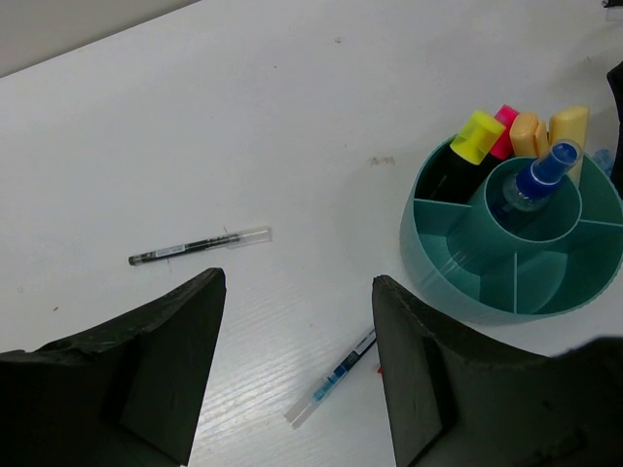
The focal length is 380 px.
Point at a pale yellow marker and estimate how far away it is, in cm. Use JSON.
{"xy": [569, 122], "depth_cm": 25.9}
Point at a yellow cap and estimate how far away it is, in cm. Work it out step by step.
Location: (483, 130)
Endpoints: (463, 127), (491, 147)
Span in pixels = sqrt((491 - 463)**2 + (147 - 127)**2) = 34 px
Actual span ~ 2.5 cm
Distance from the camera = focal length * actual span / span in pixels = 380 * 2.5 / 34 = 27.9 cm
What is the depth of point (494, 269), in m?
0.29
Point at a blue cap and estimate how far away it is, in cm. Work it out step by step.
Location: (539, 179)
Endpoints: (522, 193), (578, 147)
Span in pixels = sqrt((578 - 522)**2 + (193 - 147)**2) = 72 px
Actual span ~ 4.2 cm
Distance from the camera = focal length * actual span / span in pixels = 380 * 4.2 / 72 = 22.2 cm
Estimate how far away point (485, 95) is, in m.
0.41
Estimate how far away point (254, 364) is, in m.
0.34
